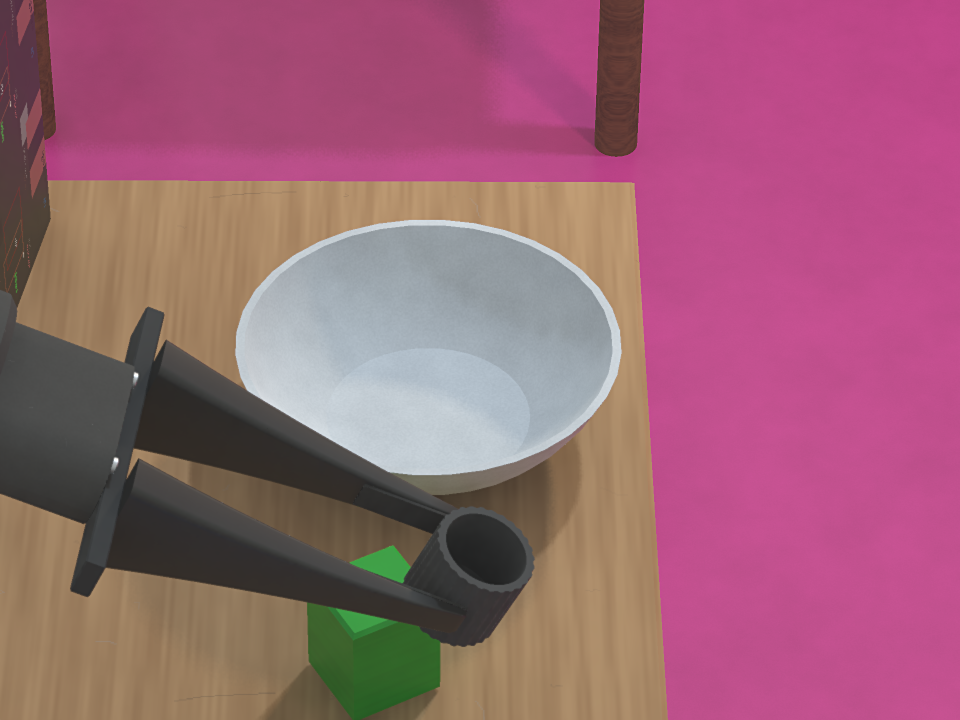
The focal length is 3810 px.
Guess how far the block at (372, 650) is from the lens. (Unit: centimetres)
120 centimeters
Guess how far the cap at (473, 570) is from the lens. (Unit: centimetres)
114 centimeters
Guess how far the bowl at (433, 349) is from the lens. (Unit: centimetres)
135 centimeters
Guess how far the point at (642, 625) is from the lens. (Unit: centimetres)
125 centimeters
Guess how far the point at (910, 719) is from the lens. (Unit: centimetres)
211 centimeters
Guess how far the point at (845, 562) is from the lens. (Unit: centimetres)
220 centimeters
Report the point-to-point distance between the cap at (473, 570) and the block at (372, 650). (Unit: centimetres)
8 centimeters
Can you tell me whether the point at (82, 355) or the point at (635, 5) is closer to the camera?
The point at (82, 355)
